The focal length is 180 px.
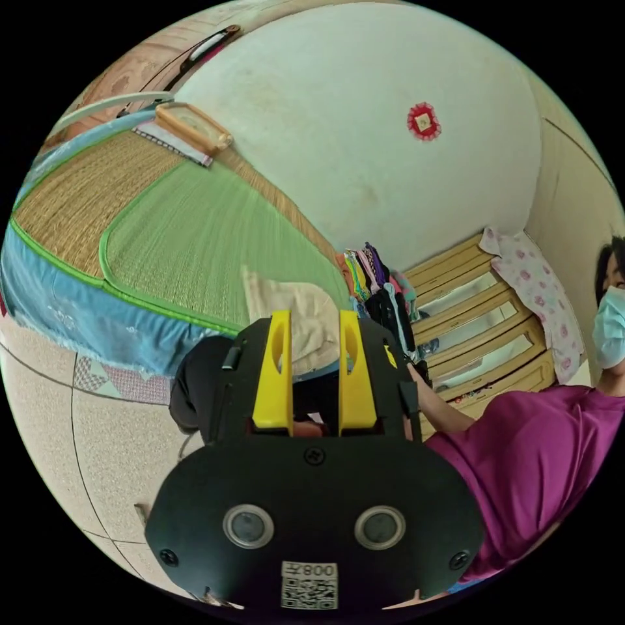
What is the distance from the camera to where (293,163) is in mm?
1188

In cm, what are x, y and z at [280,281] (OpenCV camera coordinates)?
(-16.9, -16.7, 82.0)

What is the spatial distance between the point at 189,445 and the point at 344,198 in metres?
2.317

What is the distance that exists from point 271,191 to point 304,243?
522 mm

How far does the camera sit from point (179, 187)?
0.478 m

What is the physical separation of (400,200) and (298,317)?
1843 millimetres

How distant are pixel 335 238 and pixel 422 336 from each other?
5.781 feet

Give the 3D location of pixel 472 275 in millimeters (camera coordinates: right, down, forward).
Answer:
(2309, -630, 2113)

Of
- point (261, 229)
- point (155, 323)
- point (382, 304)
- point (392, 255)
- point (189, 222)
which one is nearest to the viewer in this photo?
point (155, 323)

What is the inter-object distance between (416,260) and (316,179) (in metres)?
2.083

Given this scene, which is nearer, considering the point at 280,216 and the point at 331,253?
the point at 280,216

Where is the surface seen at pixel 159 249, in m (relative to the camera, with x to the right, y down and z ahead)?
(-0.430, -0.188, 0.367)

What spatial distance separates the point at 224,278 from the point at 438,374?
2631mm

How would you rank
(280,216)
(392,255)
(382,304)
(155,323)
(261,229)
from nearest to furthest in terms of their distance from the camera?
(155,323)
(261,229)
(280,216)
(382,304)
(392,255)

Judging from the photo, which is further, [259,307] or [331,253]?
[331,253]

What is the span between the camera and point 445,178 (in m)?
1.401

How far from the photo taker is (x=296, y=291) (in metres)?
0.876

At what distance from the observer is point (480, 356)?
1824 millimetres

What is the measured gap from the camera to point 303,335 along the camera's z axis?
792 millimetres

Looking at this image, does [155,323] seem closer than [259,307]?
Yes

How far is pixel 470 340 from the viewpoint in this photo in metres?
1.963

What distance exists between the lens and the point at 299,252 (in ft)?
3.856

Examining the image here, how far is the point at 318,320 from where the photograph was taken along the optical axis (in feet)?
3.117
